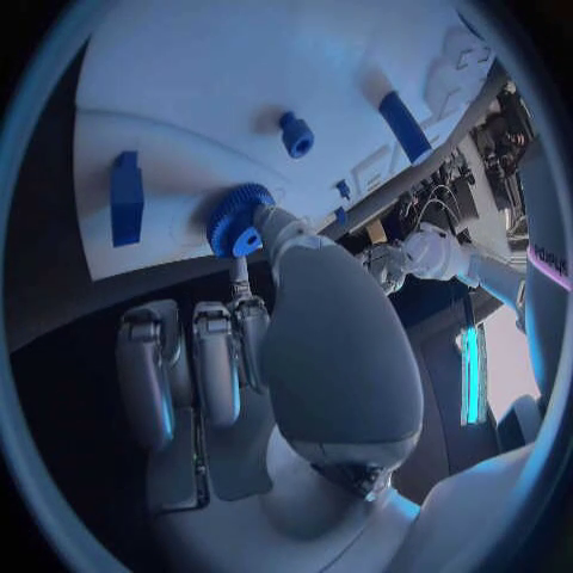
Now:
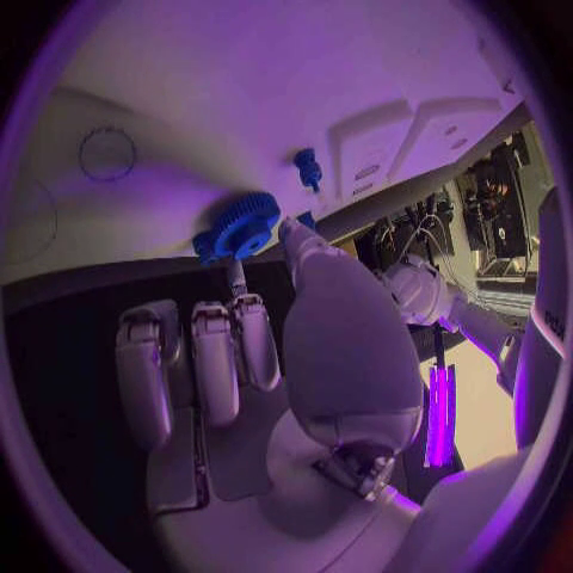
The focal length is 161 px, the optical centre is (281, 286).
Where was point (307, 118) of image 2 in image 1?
[342, 171]
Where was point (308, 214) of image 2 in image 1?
[341, 208]
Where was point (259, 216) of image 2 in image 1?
moved
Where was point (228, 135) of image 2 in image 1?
[313, 185]
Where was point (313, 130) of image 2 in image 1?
[344, 173]
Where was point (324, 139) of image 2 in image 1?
[349, 174]
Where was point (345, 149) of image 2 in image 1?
[360, 176]
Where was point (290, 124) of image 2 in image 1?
[335, 175]
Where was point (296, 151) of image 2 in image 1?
[337, 182]
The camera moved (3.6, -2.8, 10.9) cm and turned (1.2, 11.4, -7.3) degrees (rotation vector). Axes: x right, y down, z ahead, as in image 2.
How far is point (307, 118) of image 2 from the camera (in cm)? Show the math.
Match in image 1: (342, 171)
Lens distortion: too large to triangulate
Depth ≈ 6.2 cm
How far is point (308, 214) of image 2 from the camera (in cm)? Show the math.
Match in image 1: (341, 208)
Lens distortion: too large to triangulate
Depth ≈ 19.1 cm
